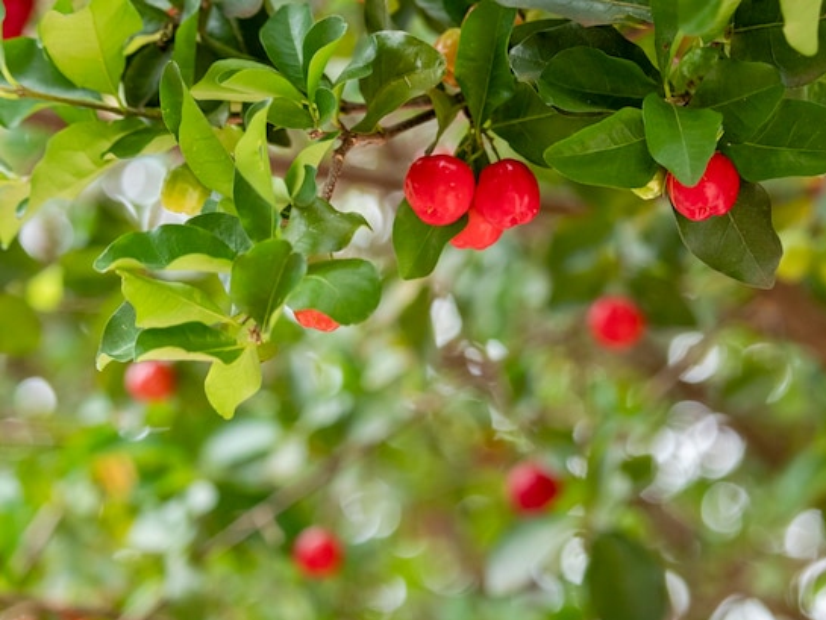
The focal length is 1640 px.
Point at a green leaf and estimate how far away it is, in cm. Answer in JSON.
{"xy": [804, 143], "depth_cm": 48.2}
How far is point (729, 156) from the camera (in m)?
0.49
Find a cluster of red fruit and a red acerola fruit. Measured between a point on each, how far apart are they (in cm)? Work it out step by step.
Cluster of red fruit: at (472, 197), depth ≈ 52.2 cm
Red acerola fruit: at (707, 190), depth ≈ 48.4 cm
Difference in the image plane ≈ 7.0 cm
Depth difference = 52.2 - 48.4 = 3.8 cm
Total distance = sqrt(difference in the image plane^2 + depth difference^2) = sqrt(7.0^2 + 3.8^2) = 8.0 cm
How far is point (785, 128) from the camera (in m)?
0.48
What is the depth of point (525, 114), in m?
0.52
